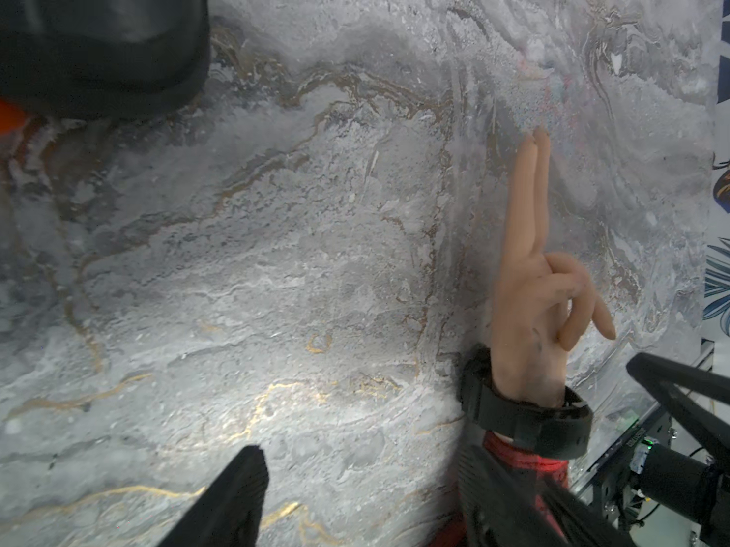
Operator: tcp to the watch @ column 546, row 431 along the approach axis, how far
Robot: The watch @ column 546, row 431: 9 cm.
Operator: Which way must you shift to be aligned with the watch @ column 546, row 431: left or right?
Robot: From what I can see, right.
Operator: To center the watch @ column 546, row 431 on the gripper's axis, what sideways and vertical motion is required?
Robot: Move the gripper 12 cm to the right and 9 cm down.
